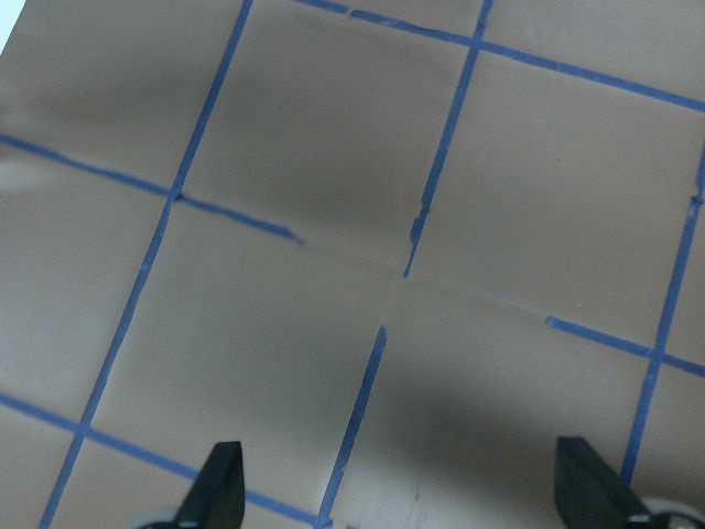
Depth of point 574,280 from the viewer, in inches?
~18.6 inches
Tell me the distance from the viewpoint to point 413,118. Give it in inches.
~19.8 inches
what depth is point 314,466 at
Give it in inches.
~18.2 inches
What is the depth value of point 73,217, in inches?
~20.0 inches
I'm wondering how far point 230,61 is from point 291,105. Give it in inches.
~3.2 inches
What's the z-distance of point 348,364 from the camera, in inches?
~18.6 inches
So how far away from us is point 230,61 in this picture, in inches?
~20.6 inches
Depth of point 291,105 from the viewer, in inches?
~20.2 inches
